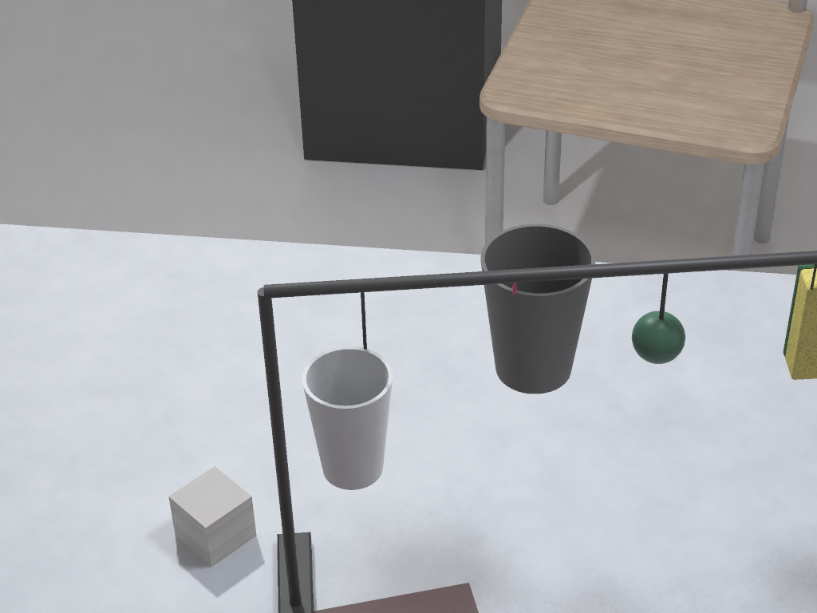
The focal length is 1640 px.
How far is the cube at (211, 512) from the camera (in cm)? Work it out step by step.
True size ~ 7.2 cm
Opposite edges: (190, 482), (236, 549)
Size in pixels = sqrt((236 - 190)**2 + (549 - 482)**2) = 81 px
Distance = focal length * true size / size in pixels = 1640 * 7.2 / 81 = 145.8 cm
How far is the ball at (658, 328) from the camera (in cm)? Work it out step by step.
True size ~ 3.9 cm
Opposite edges: (658, 310), (658, 363)
Size in pixels = 363 - 310 = 53 px
Distance = focal length * true size / size in pixels = 1640 * 3.9 / 53 = 120.7 cm
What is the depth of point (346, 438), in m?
1.19
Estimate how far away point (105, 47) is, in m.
3.40
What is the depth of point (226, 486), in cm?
145.2
